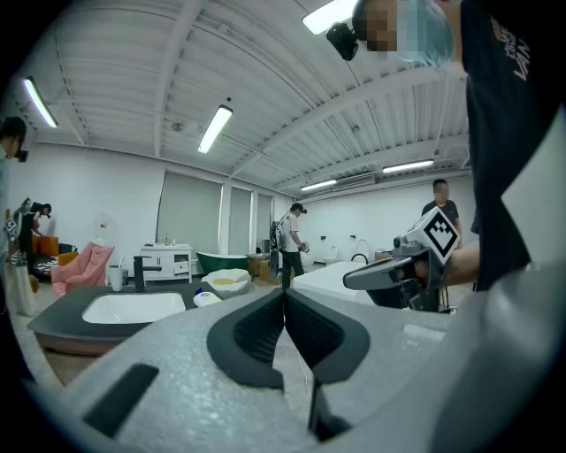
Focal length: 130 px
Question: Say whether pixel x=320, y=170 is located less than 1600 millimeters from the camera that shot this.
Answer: No.

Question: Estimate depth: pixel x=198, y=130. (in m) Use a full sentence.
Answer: Pixel x=198, y=130 appears at a camera distance of 1.612 meters.

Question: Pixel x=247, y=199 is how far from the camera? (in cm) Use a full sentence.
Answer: The range from the camera to pixel x=247, y=199 is 413.6 centimeters.

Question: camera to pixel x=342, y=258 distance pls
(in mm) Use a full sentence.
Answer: The distance between the lens and pixel x=342, y=258 is 4356 millimeters.

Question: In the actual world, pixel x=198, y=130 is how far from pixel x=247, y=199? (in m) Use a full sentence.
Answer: The segment joining pixel x=198, y=130 and pixel x=247, y=199 has a length of 2.616 meters.

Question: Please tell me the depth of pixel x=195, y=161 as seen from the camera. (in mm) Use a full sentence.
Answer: From the viewpoint of this photo, pixel x=195, y=161 is 2754 millimeters away.

